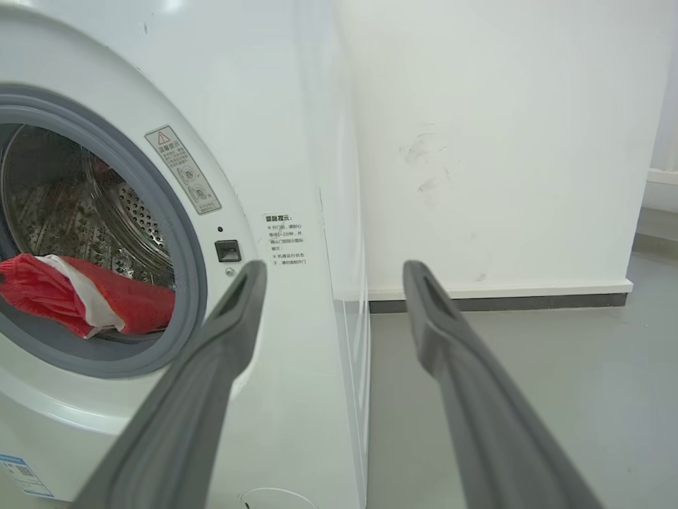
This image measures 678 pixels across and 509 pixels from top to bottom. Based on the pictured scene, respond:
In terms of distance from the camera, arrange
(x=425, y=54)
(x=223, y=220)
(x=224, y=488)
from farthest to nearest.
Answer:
(x=425, y=54) → (x=224, y=488) → (x=223, y=220)

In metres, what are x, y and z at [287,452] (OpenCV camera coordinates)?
(-0.064, 0.247, 0.435)

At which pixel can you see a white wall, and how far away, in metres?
(501, 141), 0.819 metres

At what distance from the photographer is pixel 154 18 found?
0.790 ft

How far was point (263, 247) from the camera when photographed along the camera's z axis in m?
0.31

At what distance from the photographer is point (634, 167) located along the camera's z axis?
81.2cm

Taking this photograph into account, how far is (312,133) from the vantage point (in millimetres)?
268

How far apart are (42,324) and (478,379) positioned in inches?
22.67

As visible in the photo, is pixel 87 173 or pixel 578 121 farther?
pixel 578 121

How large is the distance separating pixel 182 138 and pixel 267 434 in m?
0.35

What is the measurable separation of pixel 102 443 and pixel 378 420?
1.595 ft

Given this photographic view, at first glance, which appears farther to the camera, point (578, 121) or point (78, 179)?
point (578, 121)

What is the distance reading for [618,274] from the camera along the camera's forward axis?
91.8cm

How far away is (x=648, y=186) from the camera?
1305 millimetres

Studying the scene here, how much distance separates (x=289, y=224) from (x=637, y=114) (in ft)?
2.93

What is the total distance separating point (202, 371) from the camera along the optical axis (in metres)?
0.07

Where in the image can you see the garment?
(92,300)

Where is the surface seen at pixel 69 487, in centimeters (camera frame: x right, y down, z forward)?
(-43.9, 38.0, 54.0)

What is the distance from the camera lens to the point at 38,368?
1.485 ft
